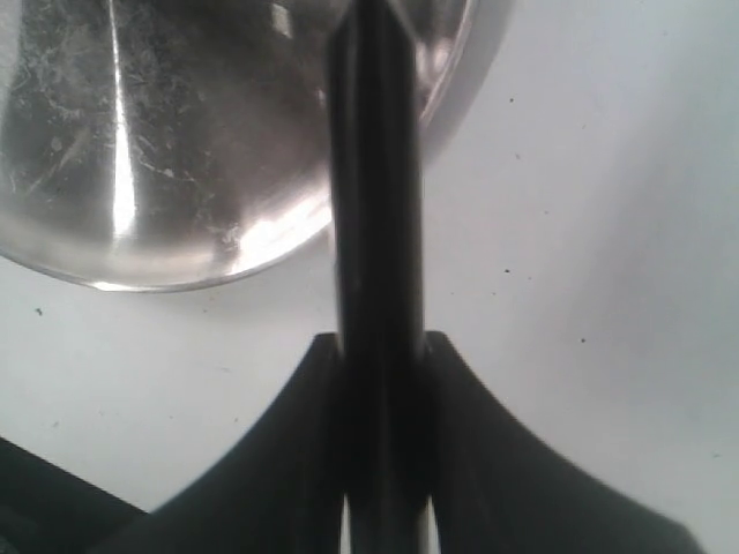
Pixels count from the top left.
Say how far the surface at (31, 487) is from the surface at (66, 531). Measure in cm. Round it.
3
Quick one: depth of the surface at (35, 185)? Measure in cm. Round it.
23
Depth of the surface at (73, 352) from the viewer? Measure in cm. Round it.
26
Quick one: depth of the surface at (500, 89)? Measure in cm. Round it.
20
